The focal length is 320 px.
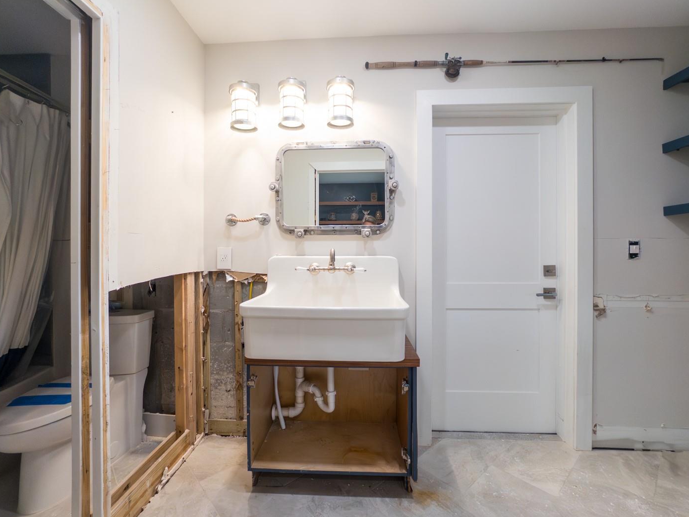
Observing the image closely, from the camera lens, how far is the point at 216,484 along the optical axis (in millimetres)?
1402

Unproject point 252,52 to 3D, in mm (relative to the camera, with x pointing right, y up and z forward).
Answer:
(-487, 1092, 1685)

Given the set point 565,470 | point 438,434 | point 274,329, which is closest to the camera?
point 274,329

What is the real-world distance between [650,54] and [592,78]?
0.30 m

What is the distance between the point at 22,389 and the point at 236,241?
3.87ft

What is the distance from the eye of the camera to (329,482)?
4.66ft

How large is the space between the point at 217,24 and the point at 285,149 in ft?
2.20

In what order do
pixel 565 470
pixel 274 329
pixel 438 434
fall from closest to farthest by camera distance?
pixel 274 329 < pixel 565 470 < pixel 438 434

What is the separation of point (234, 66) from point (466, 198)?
4.68 ft

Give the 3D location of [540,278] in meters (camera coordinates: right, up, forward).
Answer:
(1.06, -0.11, 1.77)

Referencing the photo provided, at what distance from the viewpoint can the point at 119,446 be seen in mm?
1504

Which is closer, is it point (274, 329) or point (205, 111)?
point (274, 329)

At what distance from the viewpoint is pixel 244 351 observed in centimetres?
144

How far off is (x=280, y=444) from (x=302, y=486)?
0.20 meters

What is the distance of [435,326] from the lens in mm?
1779

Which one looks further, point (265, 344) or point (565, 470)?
point (565, 470)

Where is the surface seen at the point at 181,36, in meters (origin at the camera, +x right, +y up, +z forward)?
(-0.76, 1.03, 1.48)

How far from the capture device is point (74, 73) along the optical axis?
1.00 metres

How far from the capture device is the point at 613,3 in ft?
4.70

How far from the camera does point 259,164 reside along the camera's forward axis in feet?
5.54

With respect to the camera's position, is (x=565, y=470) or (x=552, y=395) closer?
(x=565, y=470)

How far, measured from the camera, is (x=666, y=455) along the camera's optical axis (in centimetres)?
159

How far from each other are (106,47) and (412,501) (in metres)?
1.99
